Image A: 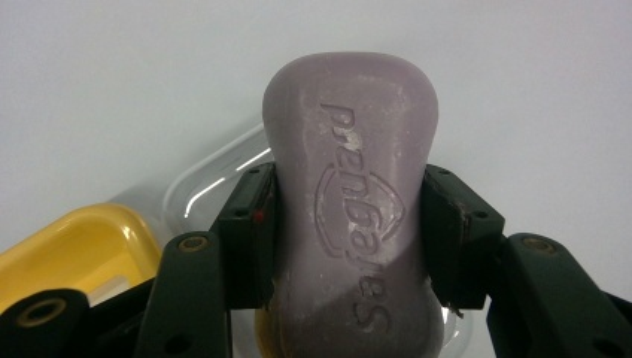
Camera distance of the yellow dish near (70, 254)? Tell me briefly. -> Roughly 0.137 meters from the viewpoint.
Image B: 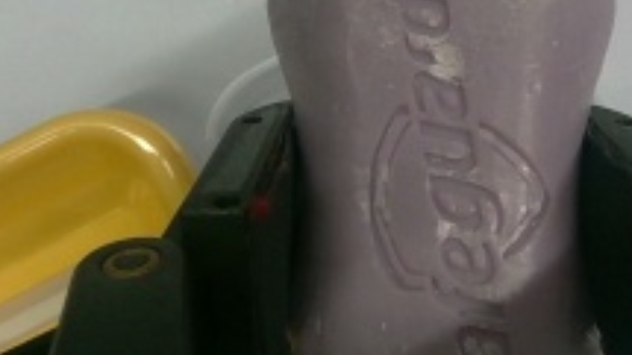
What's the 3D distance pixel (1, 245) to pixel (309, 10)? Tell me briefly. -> 0.121 meters or so.
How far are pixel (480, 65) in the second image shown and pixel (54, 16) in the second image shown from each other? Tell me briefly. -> Around 0.154 meters.
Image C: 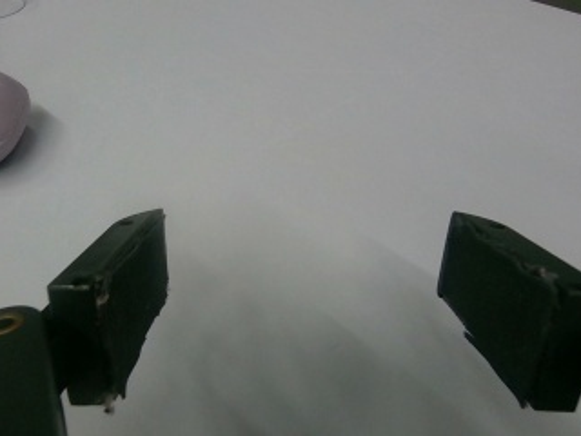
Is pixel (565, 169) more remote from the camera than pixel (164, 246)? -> Yes.
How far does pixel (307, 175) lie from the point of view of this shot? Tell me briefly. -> 0.173 meters from the camera.
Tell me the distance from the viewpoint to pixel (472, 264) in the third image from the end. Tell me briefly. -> Roughly 0.069 meters.
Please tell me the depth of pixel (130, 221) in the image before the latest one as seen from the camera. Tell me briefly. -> About 0.167 meters.
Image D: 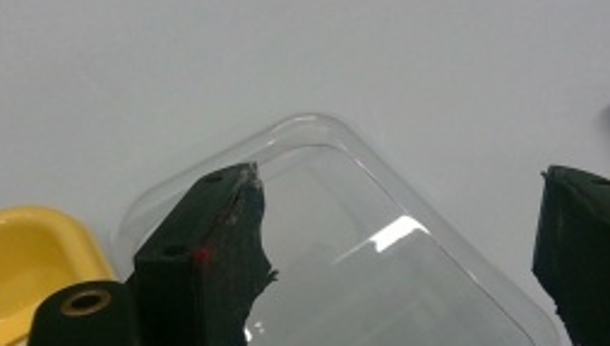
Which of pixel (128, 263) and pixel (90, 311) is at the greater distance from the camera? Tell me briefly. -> Pixel (128, 263).
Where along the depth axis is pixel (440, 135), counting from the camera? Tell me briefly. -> About 0.215 meters from the camera.
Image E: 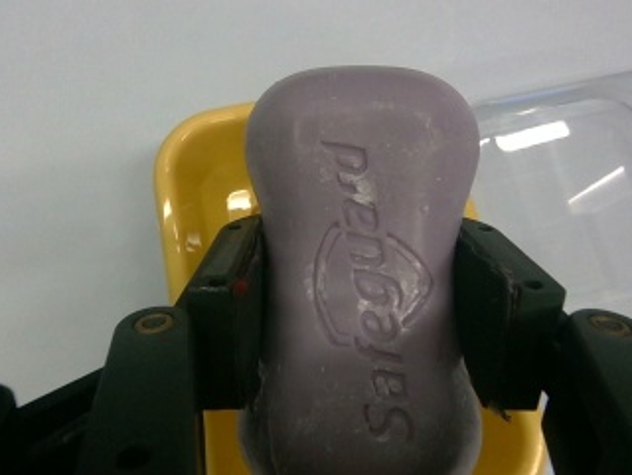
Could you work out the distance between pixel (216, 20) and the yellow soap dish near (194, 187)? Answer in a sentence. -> That's roughly 0.090 meters.
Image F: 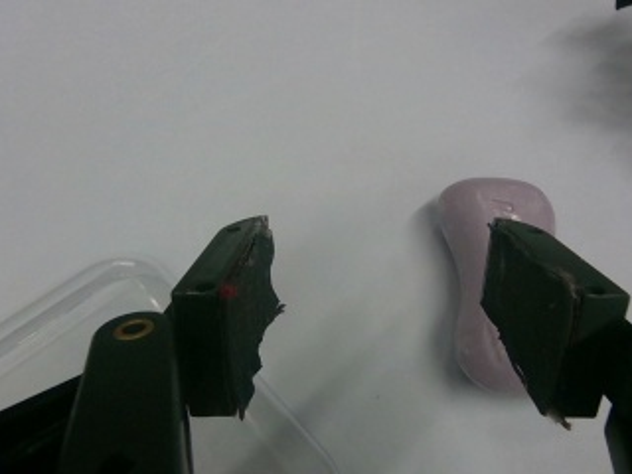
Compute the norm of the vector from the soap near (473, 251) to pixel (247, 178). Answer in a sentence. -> That's roughly 0.112 meters.
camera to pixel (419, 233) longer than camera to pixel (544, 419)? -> Yes.
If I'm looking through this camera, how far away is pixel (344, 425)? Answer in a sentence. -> Pixel (344, 425) sits about 0.157 meters away.
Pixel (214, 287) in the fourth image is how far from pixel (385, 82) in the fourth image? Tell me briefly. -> roughly 0.176 meters
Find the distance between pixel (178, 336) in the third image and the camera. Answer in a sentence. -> The camera is 0.119 meters from pixel (178, 336) in the third image.
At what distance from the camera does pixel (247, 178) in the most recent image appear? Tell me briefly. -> About 0.214 meters.
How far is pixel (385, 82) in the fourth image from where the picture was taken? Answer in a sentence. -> The depth is 0.235 meters.
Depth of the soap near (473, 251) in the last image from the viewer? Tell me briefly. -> Approximately 0.166 meters.
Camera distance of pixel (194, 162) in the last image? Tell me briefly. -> Around 0.218 meters.
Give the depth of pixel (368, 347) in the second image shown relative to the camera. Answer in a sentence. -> That's 0.072 meters.
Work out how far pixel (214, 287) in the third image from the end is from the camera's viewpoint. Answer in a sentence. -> It's roughly 0.076 meters from the lens.
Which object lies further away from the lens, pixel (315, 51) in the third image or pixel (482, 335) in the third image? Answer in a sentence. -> The farther one is pixel (315, 51) in the third image.
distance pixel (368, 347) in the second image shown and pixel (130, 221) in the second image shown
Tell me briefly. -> Looks like 0.109 meters.
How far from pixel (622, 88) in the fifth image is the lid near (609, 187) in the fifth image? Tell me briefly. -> Just about 0.045 meters.
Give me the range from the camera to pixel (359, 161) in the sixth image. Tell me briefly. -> About 0.222 meters.
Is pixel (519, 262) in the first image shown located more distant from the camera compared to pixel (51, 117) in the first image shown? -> No.
